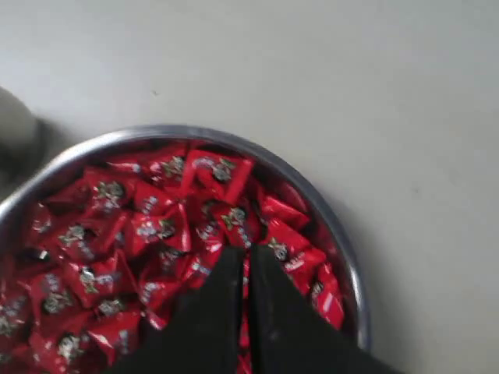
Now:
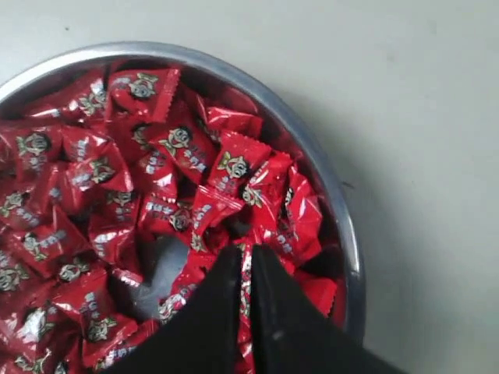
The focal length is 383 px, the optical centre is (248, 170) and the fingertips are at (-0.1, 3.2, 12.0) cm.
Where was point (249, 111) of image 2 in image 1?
[299, 209]
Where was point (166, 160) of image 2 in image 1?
[219, 231]
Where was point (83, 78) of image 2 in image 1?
[167, 146]
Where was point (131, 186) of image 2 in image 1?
[188, 248]
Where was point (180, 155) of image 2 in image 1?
[234, 230]
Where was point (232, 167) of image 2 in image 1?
[275, 251]
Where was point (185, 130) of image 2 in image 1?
[244, 211]
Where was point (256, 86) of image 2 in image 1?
[309, 189]
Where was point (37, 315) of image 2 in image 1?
[72, 341]
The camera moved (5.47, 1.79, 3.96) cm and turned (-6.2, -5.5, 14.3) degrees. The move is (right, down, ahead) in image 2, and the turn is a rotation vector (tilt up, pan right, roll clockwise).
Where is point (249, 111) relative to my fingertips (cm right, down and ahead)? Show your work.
In image 1: (299, 209)
Lens distortion: small
With the camera's turn undone = (299, 209) rotated by (6.2, 5.5, -14.3) degrees = (339, 150)
Shift in x = 339 − 249 = 90 px
Pixels from centre = 339 − 248 = 91 px
Depth = (focal length × move right − pixels from centre × move ahead) ÷ shift = (383 × 5.47 − 91 × 3.96) ÷ 90 = (2095.01 − 360.36) ÷ 90 = 1734.65 ÷ 90 = 19.3 cm
Right of the camera = (x − centre x) × depth ÷ focal length = (249 − 248) × 19.3 ÷ 383 = 0.1 cm
Down from the camera = (y − centre y) × depth ÷ focal length = (111 − 170) × 19.3 ÷ 383 = -3.0 cm
Offset = (right, down, depth) − fingertips = (0.1, -3.0, 19.3) − (-0.1, 3.2, 12.0) = (0.2, -6.2, 7.3) cm
Would the fingertips close on that exact spot? no
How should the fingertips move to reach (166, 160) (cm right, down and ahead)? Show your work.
In image 1: (219, 231)
Lens distortion: small
With the camera's turn undone = (219, 231) rotated by (6.2, 5.5, -14.3) degrees = (266, 190)
Shift in x = 266 − 166 = 100 px
Pixels from centre = 266 − 248 = 18 px
Depth = (focal length × move right − pixels from centre × move ahead) ÷ shift = (383 × 5.47 − 18 × 3.96) ÷ 100 = (2095.01 − 71.28) ÷ 100 = 2023.73 ÷ 100 = 20.2 cm
Right of the camera = (x − centre x) × depth ÷ focal length = (166 − 248) × 20.2 ÷ 383 = -4.3 cm
Down from the camera = (y − centre y) × depth ÷ focal length = (160 − 170) × 20.2 ÷ 383 = -0.5 cm
Offset = (right, down, depth) − fingertips = (-4.3, -0.5, 20.2) − (-0.1, 3.2, 12.0) = (-4.2, -3.7, 8.2) cm
Would the fingertips close on that exact spot? no
